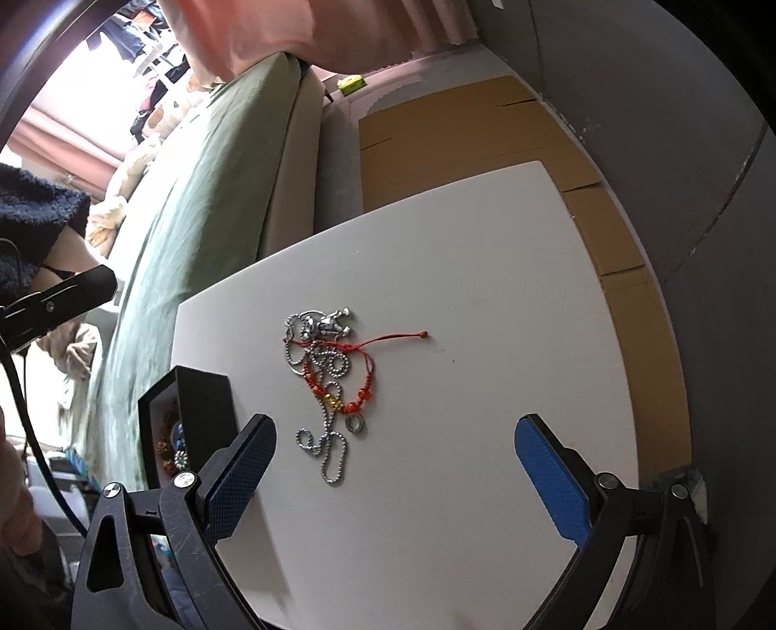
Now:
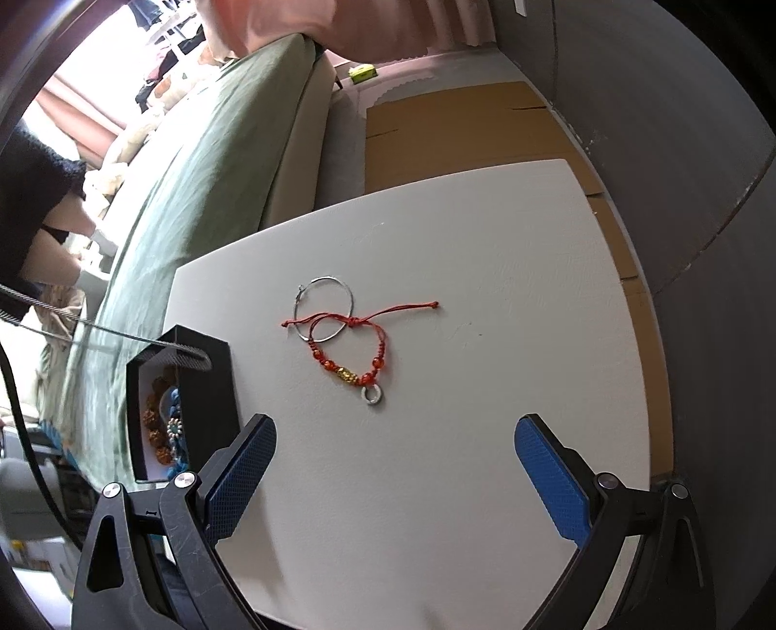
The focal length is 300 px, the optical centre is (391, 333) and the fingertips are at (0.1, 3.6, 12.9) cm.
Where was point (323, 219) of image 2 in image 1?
[313, 247]
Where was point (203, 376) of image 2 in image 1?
[205, 411]
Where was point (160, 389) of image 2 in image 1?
[170, 422]
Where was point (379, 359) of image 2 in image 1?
[366, 388]
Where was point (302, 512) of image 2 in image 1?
[302, 530]
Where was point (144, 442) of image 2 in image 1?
[159, 470]
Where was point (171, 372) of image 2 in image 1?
[177, 408]
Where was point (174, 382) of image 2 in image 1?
[179, 417]
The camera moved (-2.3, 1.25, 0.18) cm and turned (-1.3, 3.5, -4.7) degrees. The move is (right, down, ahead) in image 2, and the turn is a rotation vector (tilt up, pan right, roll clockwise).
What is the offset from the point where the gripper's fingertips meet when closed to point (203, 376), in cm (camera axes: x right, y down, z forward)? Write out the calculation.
Match in image 1: (205, 411)
Lens distortion: too large to triangulate
Depth by eye ≈ 19.3 cm
Right of the camera ≈ -14.2 cm
Down from the camera ≈ 3.3 cm
Offset = (right, down, depth) - fingertips = (-14.2, 3.3, 19.3) - (0.1, 3.6, 12.9) = (-14.3, -0.3, 6.4) cm
Would the fingertips close on that exact spot? no
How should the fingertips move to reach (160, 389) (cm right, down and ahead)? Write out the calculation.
Match in image 1: (170, 422)
Lens distortion: too large to triangulate
Depth by eye ≈ 21.7 cm
Right of the camera ≈ -21.8 cm
Down from the camera ≈ 5.3 cm
Offset = (right, down, depth) - fingertips = (-21.8, 5.3, 21.7) - (0.1, 3.6, 12.9) = (-21.9, 1.7, 8.8) cm
Would the fingertips close on that exact spot? no
